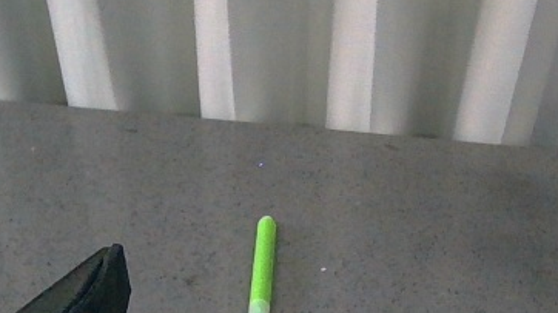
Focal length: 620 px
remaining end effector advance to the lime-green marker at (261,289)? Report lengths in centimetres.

roughly 27.1 centimetres

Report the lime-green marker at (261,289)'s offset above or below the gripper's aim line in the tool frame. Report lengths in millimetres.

down 259 millimetres

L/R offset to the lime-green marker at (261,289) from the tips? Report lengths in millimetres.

left 48 millimetres

